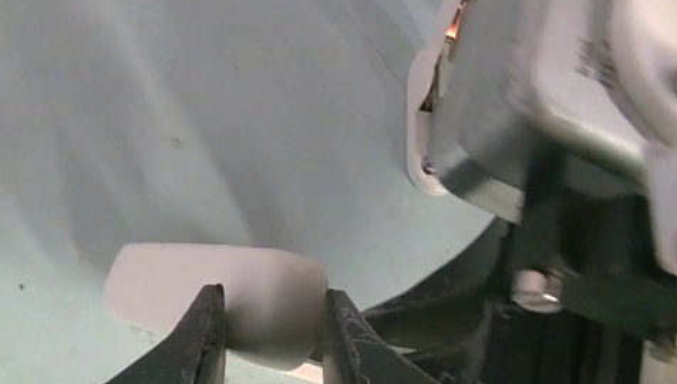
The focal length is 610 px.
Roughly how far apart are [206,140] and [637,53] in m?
0.211

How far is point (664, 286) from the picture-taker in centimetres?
7.8

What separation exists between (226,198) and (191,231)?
0.83 inches

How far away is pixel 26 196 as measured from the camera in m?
0.234

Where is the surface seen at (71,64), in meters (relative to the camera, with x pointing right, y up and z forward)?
(-0.115, 0.055, 0.257)

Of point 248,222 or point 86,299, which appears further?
point 248,222

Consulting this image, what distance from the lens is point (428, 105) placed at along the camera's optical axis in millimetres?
292

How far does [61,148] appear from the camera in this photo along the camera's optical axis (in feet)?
0.802

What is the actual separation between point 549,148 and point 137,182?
0.674 ft

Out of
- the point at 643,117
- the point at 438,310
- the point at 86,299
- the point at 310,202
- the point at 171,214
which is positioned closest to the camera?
the point at 643,117

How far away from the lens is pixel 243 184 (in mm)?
264

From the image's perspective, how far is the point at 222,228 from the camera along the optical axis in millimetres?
255

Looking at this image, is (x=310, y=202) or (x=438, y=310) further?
(x=310, y=202)

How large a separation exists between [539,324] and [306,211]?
6.36 inches

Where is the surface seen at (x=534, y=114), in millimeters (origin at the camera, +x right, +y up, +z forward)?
(23, 9, 75)

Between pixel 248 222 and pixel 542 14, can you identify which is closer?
pixel 542 14

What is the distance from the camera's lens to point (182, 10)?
0.924ft

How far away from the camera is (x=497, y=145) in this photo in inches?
3.16

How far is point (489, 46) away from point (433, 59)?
202 mm

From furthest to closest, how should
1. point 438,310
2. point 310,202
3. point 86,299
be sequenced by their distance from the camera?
point 310,202 > point 86,299 > point 438,310

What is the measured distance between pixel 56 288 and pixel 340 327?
0.510 feet

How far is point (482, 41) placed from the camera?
3.69 inches

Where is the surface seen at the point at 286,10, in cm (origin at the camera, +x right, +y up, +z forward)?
(-2.6, 8.7, 29.9)
